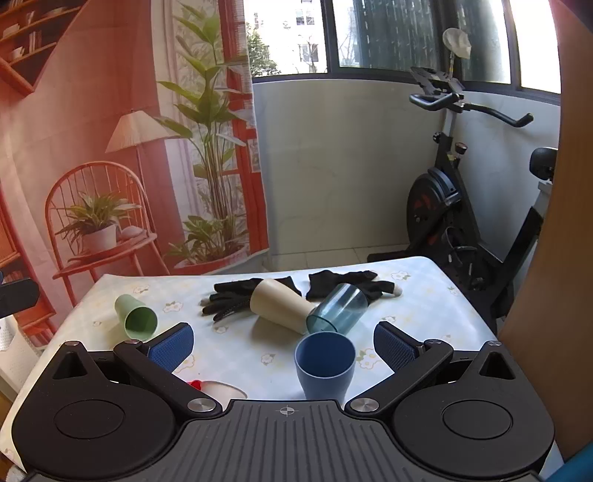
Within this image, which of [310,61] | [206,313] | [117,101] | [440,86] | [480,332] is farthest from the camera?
[310,61]

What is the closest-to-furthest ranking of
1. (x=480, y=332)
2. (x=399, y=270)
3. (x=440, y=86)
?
(x=480, y=332) → (x=399, y=270) → (x=440, y=86)

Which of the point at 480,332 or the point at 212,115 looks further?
the point at 212,115

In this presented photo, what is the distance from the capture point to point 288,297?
0.47 m

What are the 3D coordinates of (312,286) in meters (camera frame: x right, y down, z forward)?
(0.054, 0.058, 0.564)

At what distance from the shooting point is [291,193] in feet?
4.86

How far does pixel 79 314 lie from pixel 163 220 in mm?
553

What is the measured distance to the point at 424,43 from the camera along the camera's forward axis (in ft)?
3.80

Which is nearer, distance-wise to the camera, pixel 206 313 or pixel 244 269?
pixel 206 313

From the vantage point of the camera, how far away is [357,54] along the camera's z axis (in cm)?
120.6

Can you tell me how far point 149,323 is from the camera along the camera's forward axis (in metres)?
0.48

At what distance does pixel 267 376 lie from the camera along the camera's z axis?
39.8 cm

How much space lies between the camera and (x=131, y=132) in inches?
31.02

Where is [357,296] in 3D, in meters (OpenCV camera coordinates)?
(0.118, 0.063, 0.448)

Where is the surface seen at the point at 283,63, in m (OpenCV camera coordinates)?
(-0.016, -1.061, 1.240)

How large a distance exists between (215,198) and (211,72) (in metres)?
0.52

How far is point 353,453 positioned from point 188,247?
3.799ft

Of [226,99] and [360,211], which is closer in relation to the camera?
[226,99]

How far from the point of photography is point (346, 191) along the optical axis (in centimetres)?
148.9

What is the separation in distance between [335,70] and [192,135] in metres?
0.89

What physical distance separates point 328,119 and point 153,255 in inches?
41.78

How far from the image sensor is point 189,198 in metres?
1.03

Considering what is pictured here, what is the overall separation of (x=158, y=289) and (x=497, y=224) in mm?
1368
